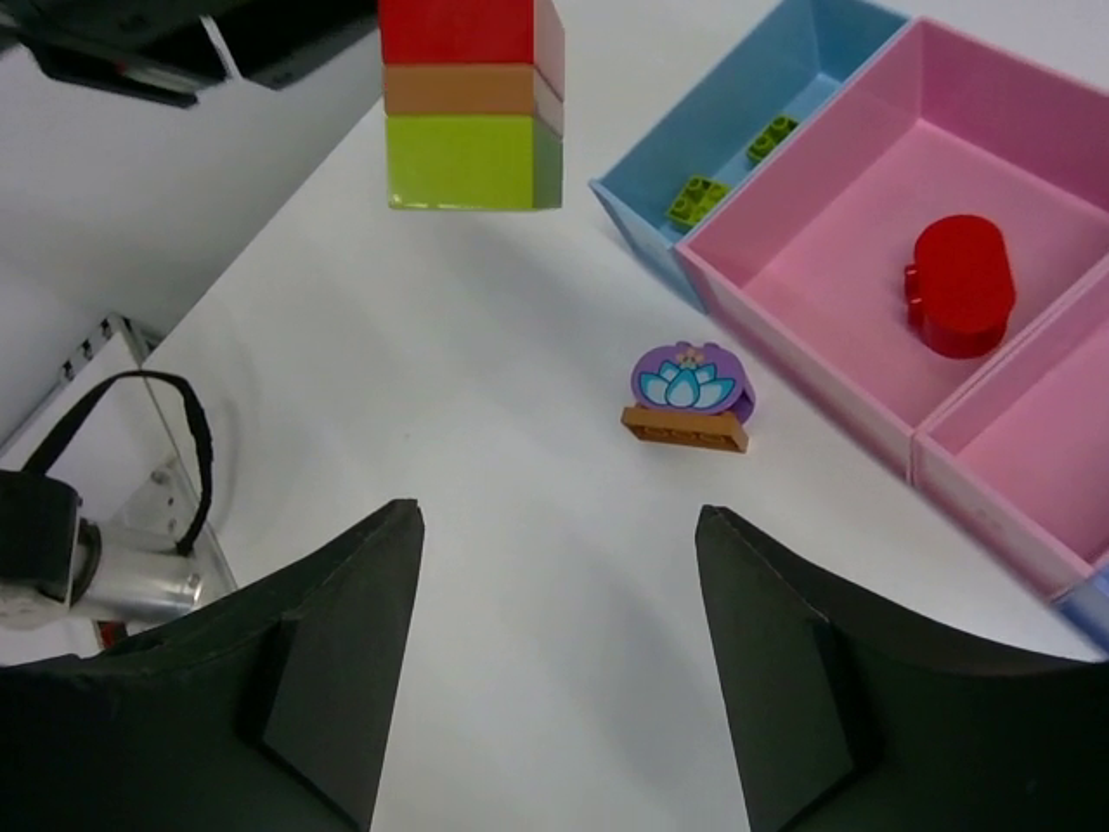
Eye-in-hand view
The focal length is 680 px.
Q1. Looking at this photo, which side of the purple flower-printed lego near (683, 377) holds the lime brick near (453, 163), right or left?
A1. left

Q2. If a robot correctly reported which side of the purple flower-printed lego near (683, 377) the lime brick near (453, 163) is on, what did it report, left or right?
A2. left

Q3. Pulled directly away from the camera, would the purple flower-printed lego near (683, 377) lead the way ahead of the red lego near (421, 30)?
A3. yes

